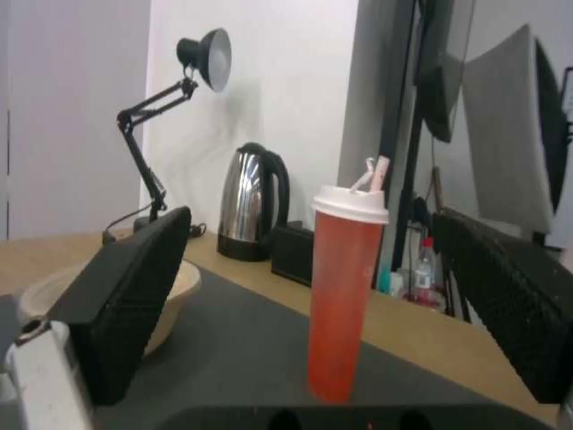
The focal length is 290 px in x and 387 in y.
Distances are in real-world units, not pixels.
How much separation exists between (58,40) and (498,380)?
1.381 m

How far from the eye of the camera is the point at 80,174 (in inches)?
43.12

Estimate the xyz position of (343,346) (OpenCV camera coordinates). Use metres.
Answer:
(0.065, 0.116, 0.334)

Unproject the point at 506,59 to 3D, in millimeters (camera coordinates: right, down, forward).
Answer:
(993, -521, 1301)

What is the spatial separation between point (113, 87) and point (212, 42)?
0.658m

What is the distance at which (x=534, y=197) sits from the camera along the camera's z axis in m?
1.231

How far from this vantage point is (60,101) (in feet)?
3.303

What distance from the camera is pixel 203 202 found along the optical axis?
1064 millimetres

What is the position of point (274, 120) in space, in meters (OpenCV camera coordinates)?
(-0.038, -0.207, 0.870)

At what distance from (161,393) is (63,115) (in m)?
1.045

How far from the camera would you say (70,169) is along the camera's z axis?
1067 millimetres

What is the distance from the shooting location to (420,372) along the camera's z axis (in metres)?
0.434

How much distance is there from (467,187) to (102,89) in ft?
8.026

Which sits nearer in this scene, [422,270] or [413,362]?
[413,362]

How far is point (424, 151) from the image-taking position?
96.61 inches

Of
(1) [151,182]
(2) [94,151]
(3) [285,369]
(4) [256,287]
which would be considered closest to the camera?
(3) [285,369]

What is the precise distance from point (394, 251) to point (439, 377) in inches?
36.60

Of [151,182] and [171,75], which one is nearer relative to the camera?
[151,182]

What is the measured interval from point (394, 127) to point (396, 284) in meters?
0.452

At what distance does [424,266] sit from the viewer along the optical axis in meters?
1.158

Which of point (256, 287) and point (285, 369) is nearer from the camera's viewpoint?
point (285, 369)

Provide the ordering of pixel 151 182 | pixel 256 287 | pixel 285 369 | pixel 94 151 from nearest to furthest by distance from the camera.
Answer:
pixel 285 369 → pixel 256 287 → pixel 151 182 → pixel 94 151

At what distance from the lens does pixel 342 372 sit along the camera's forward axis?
33.9 centimetres
